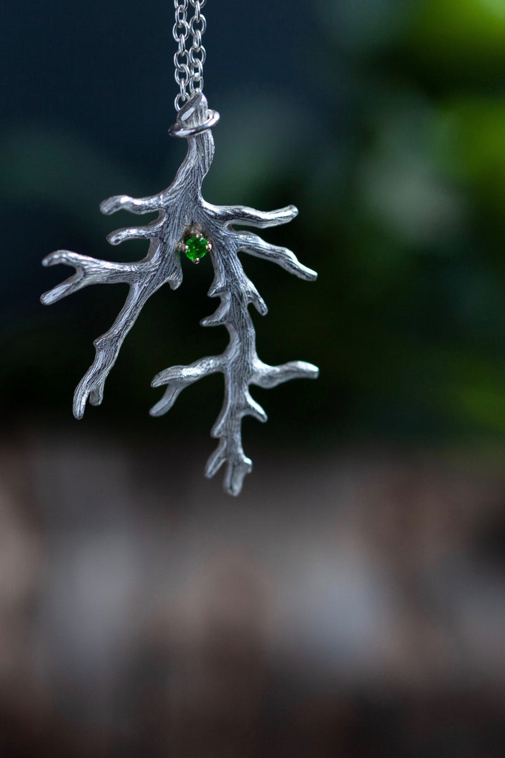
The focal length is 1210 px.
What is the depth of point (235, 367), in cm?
13.8
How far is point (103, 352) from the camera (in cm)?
12.6
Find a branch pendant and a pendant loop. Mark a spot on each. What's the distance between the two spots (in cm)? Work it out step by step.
Branch pendant: pixel (165, 268), depth ≈ 12.8 cm
Pendant loop: pixel (196, 129), depth ≈ 12.1 cm
Gap across the image ≈ 1.4 cm
Depth gap = 12.8 - 12.1 = 0.7 cm
Straight-line distance = √(gap across the image² + depth gap²) = √(1.4² + 0.7²) = 1.6 cm
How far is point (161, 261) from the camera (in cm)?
12.7
